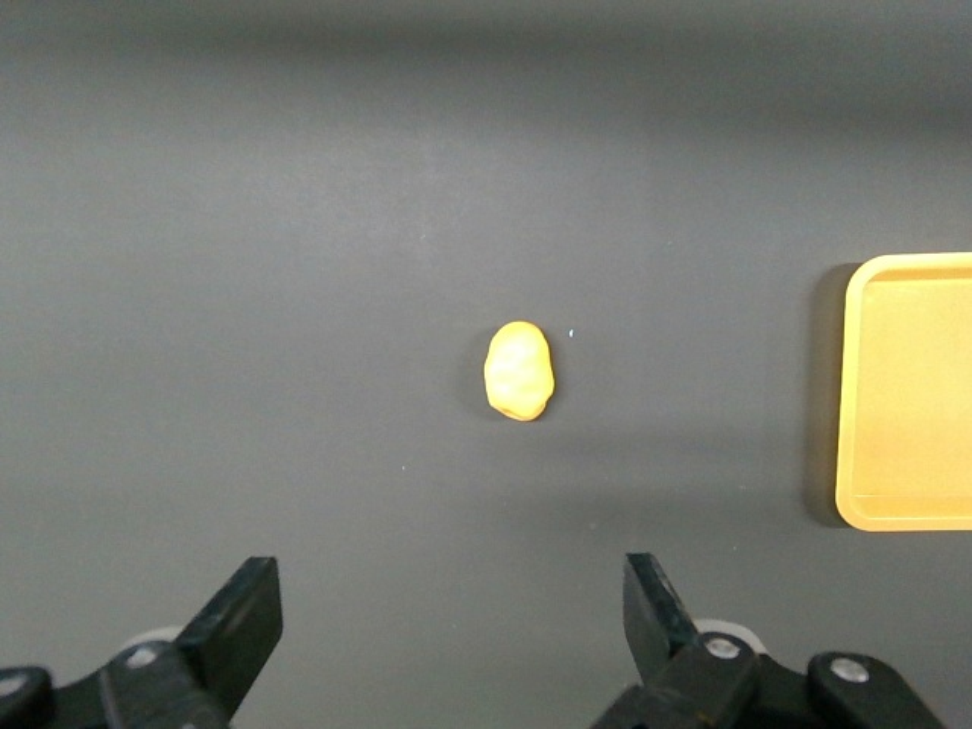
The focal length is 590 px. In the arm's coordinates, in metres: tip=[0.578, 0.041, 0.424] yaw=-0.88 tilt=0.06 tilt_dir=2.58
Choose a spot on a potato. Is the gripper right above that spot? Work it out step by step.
Potato: at (518, 371)
Spot straight below the gripper: (503, 394)
Gap right in the picture ≈ 0.014 m
Gap up in the picture ≈ 0.021 m
Picture right, in the arm's axes = (cos(yaw), sin(yaw)) = (cos(-0.88), sin(-0.88)) = (0.637, -0.771)
Picture up, in the arm's axes = (-sin(yaw), cos(yaw)) = (0.771, 0.637)
Move = gap right × picture right + gap up × picture up = 0.014 × (0.637, -0.771) + 0.021 × (0.771, 0.637) = (0.025, 0.003) m
Goal = tip + move = (0.578, 0.041) + (0.025, 0.003) = (0.603, 0.044) m
Distance to move = √(0.025² + 0.003²) = 0.025 m
Lined up (within 0.02 m)? 0.025 ≥ 0.02, so no
